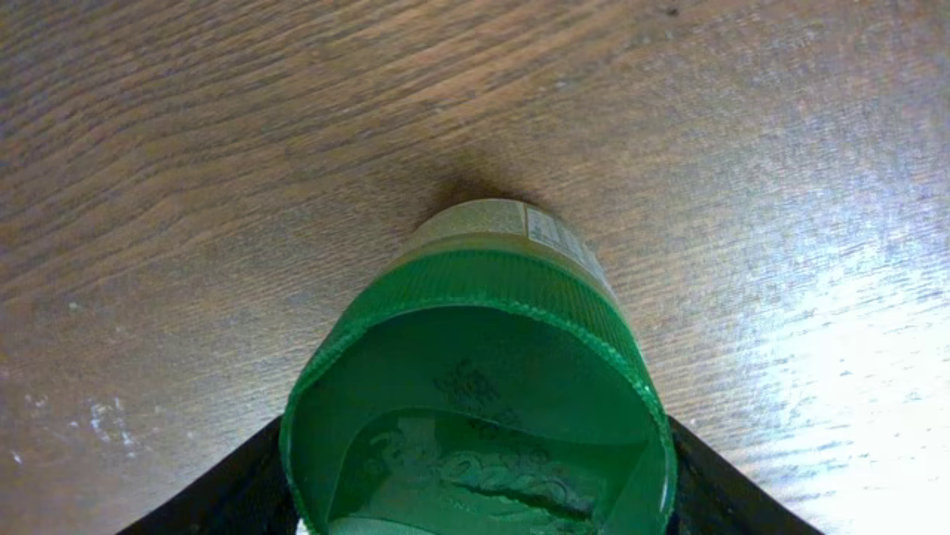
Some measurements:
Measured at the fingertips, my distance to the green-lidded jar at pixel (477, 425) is 0.011 m.
